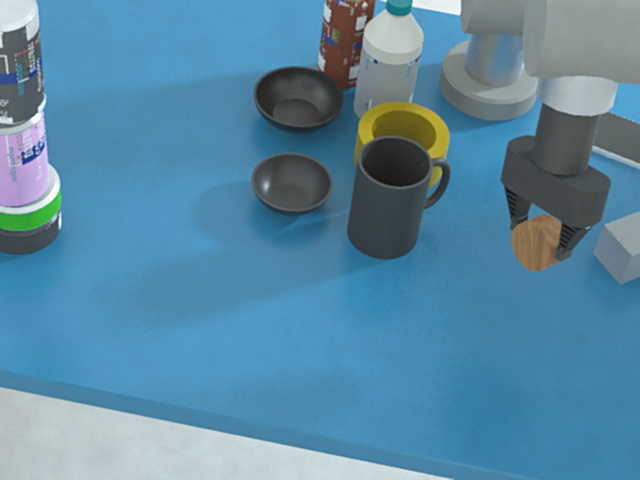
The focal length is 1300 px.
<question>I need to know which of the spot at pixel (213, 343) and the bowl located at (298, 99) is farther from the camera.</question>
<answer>The bowl located at (298, 99).</answer>
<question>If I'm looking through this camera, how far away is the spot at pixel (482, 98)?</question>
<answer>1.58 m.</answer>
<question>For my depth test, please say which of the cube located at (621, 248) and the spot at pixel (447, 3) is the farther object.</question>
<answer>The spot at pixel (447, 3).</answer>
